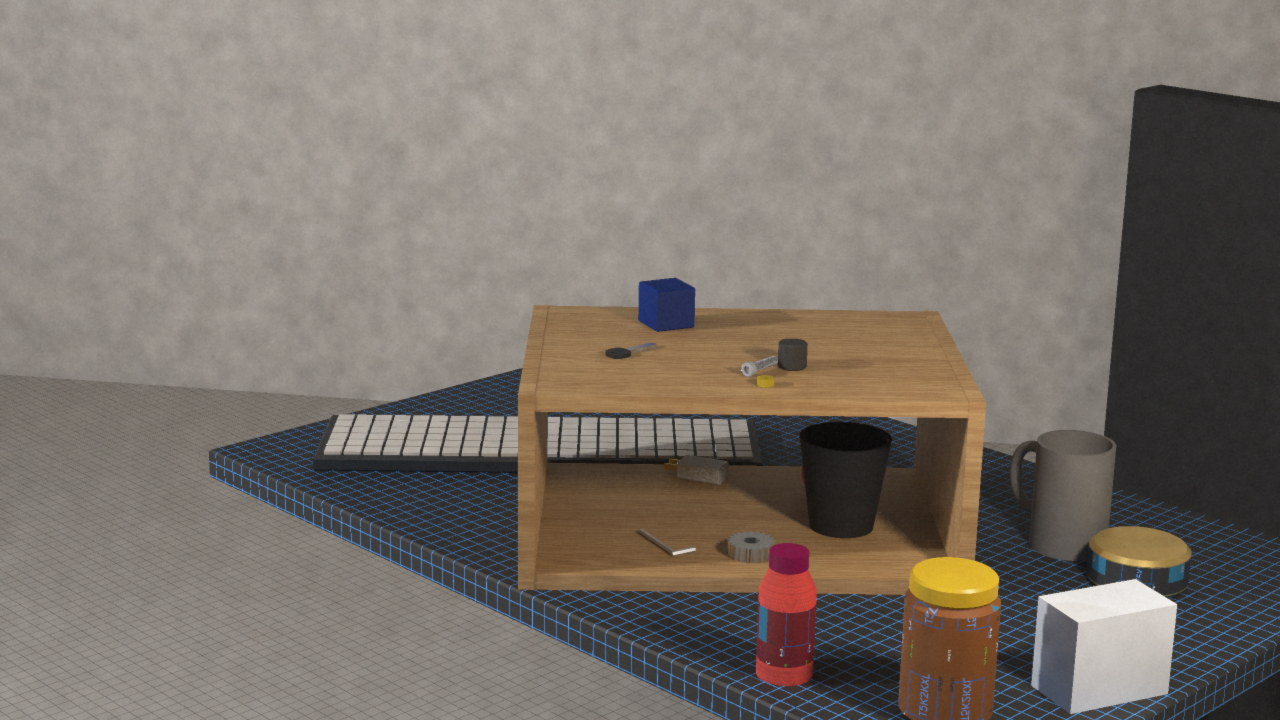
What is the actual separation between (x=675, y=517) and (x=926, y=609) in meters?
0.417

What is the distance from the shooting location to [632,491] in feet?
6.143

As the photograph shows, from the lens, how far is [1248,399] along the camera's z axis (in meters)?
3.020

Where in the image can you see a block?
[1103, 645]

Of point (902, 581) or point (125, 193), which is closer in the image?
point (902, 581)

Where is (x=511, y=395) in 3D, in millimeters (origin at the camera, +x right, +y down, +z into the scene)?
(-139, 38, 2180)

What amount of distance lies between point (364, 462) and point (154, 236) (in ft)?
9.484

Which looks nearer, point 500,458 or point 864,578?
point 864,578

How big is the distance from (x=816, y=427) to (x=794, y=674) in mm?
333

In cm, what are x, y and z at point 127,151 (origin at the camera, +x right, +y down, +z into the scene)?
(-117.5, -47.8, 462.9)

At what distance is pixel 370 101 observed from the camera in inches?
177.16

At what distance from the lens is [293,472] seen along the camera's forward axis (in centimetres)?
194.4

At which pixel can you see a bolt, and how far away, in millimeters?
(758, 365), 1699 millimeters

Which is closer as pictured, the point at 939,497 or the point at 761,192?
the point at 939,497

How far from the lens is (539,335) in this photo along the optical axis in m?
1.800

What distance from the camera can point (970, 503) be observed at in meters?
1.665

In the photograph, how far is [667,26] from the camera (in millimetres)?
4343

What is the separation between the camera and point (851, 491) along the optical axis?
5.745ft

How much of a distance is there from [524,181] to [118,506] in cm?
114.1
